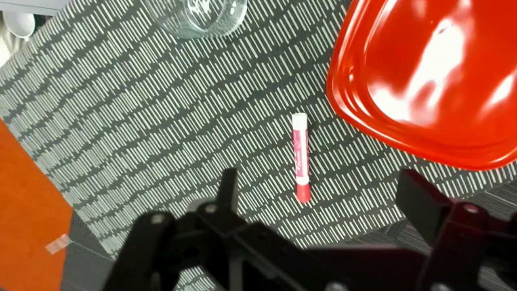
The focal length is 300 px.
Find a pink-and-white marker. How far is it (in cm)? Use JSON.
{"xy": [300, 136], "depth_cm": 36.3}
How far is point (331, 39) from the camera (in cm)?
33.5
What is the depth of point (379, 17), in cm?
30.8
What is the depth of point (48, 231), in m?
1.32
